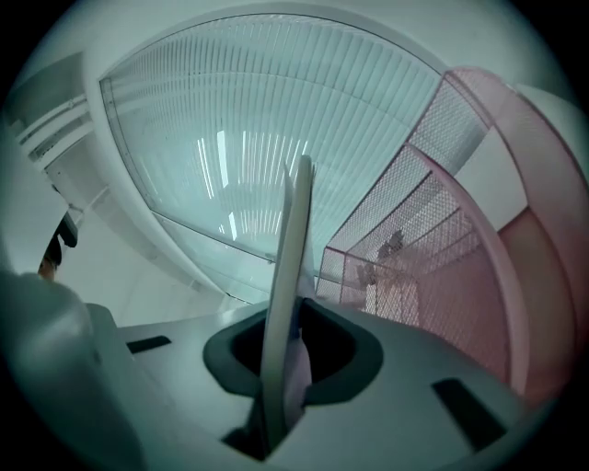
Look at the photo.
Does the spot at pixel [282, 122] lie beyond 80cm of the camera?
No.
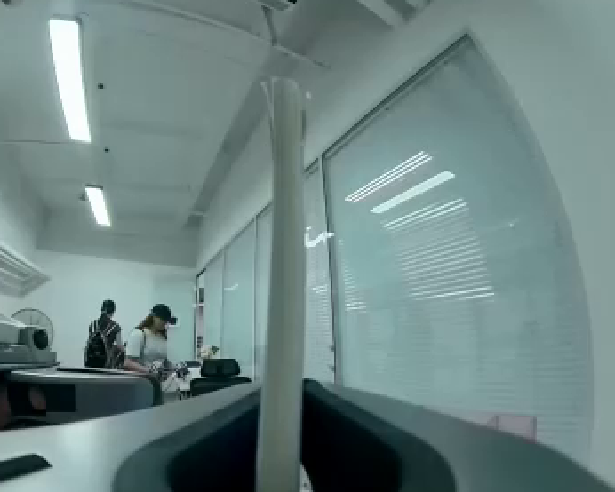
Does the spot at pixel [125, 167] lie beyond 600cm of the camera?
No.
